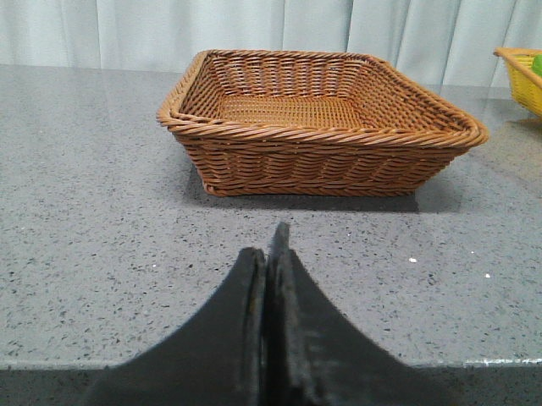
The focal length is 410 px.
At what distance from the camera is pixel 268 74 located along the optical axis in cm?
57.2

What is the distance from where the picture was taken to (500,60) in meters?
0.76

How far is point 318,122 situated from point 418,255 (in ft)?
0.81

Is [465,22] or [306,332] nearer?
[306,332]

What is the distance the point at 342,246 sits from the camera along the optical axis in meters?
0.27

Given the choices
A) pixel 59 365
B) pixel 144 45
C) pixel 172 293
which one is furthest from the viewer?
pixel 144 45

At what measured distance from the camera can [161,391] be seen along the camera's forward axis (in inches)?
2.14

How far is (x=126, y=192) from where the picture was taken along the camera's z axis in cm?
32.4

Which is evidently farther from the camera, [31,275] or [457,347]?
[31,275]

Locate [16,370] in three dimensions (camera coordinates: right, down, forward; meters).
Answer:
(-0.108, 0.079, 0.177)

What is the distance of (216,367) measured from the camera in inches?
2.41

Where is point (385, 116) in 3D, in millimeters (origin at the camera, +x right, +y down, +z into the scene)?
(122, -73, 447)

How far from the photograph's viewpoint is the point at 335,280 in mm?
239

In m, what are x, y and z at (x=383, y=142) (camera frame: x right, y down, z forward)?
(0.074, -0.028, 0.276)

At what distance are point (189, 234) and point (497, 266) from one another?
0.20 meters

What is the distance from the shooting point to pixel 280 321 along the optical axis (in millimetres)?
84

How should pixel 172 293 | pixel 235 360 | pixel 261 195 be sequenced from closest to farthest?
pixel 235 360
pixel 172 293
pixel 261 195

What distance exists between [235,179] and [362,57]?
34.2cm

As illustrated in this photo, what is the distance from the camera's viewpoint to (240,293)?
90 mm

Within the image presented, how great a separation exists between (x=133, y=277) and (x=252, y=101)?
0.35 m

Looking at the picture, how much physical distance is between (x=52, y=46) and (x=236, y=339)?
0.78 m

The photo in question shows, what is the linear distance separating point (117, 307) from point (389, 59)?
0.67 meters
